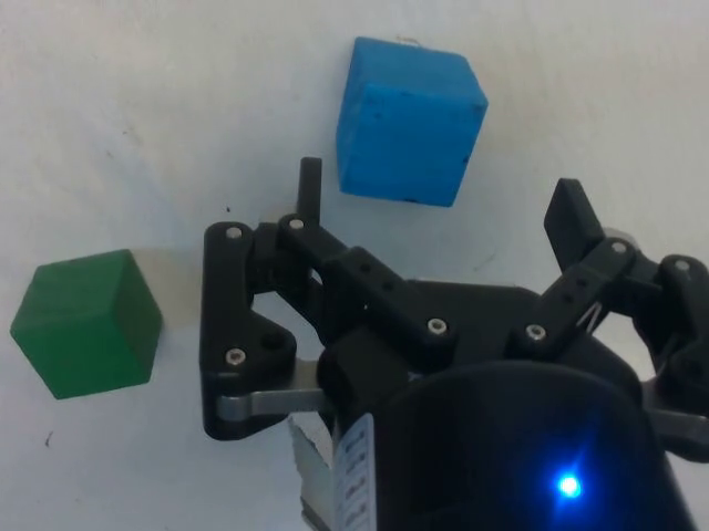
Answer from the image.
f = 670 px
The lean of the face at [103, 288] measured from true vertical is 2°.
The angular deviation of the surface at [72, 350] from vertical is 89°.
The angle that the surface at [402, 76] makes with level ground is 89°.
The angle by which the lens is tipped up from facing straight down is 38°.
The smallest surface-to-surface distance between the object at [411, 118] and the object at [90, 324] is 123 millimetres.
